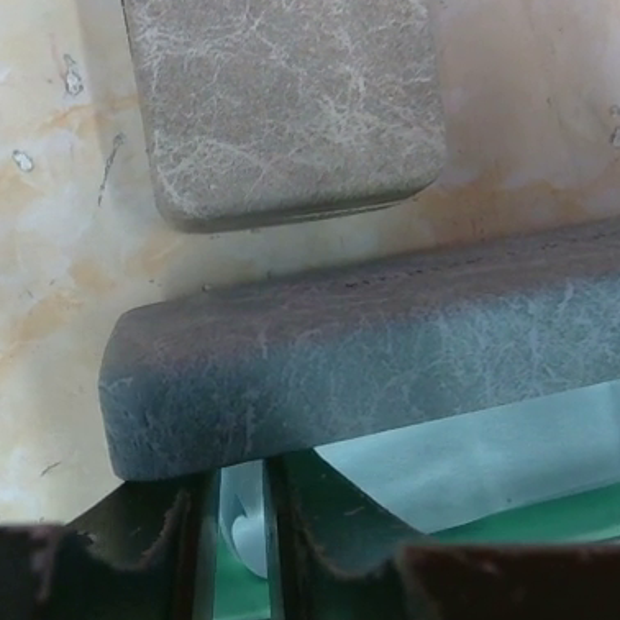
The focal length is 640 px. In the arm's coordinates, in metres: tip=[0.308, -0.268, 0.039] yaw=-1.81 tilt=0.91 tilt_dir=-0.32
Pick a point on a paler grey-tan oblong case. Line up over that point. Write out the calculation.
Paler grey-tan oblong case: at (286, 66)
Where the gripper would land: (242, 419)
Offset right in the image ~ 0.008 m
Offset up in the image ~ 0.077 m
Image right, in the arm's axes = (cos(yaw), sin(yaw)) = (cos(-1.81), sin(-1.81)) = (-0.237, -0.972)
Image up, in the arm's axes = (-sin(yaw), cos(yaw)) = (0.972, -0.237)
Move = offset right * image right + offset up * image up = 0.008 * (-0.237, -0.972) + 0.077 * (0.972, -0.237) = (0.073, -0.026) m
Goal = tip + move = (0.308, -0.268) + (0.073, -0.026) = (0.381, -0.294) m
Distance to move = sqrt(0.073**2 + (-0.026)**2) = 0.077 m
Lined up before moving (within 0.02 m)? 0.077 >= 0.02, so no
